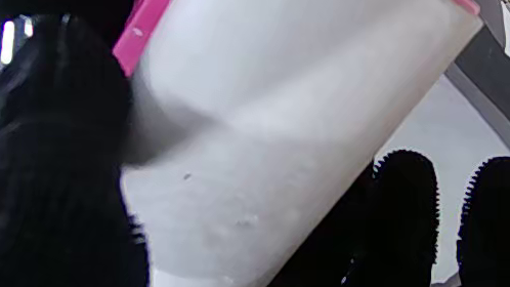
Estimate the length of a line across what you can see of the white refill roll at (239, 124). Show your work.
Real span ≈ 4.2 cm
Edges: (145, 53), (337, 198)
Span in the image = √((337 - 145)² + (198 - 53)²) = 241 px
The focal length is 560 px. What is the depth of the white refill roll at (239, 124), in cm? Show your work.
Distance = focal length · real span / span in the image = 560 · 4.2 / 241 = 9.8 cm
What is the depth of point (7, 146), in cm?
6.9
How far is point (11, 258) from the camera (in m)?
0.060
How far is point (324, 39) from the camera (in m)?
0.090
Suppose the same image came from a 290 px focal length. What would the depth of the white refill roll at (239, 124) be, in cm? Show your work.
Distance = focal length · real span / span in the image = 290 · 4.2 / 241 = 5.1 cm
